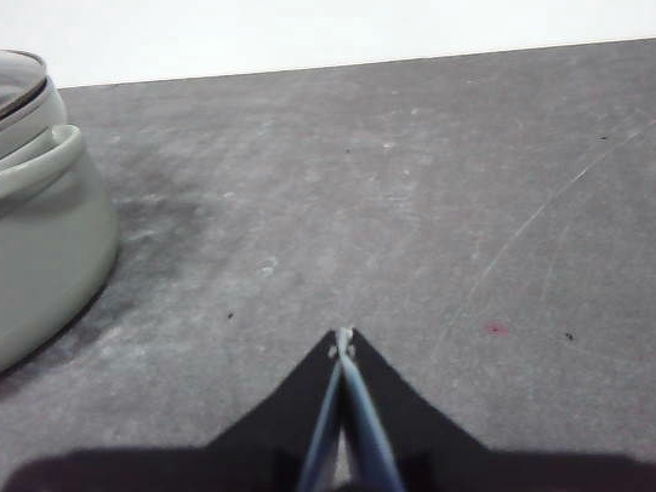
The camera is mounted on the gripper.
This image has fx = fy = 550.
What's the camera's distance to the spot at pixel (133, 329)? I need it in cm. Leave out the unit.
34.6
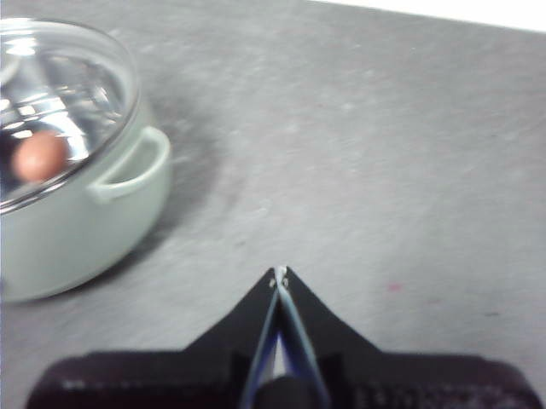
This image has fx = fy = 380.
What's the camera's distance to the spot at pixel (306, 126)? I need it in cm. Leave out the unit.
50.5
